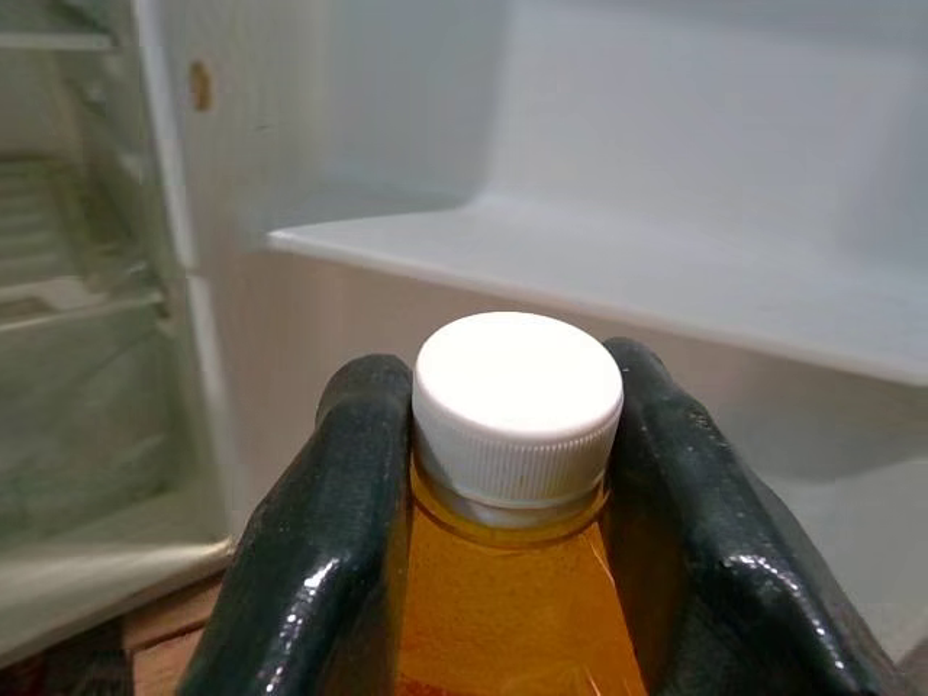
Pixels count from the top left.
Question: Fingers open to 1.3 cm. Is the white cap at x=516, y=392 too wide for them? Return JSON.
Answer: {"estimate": true}

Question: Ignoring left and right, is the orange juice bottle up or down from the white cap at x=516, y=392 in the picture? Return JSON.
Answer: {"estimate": "down"}

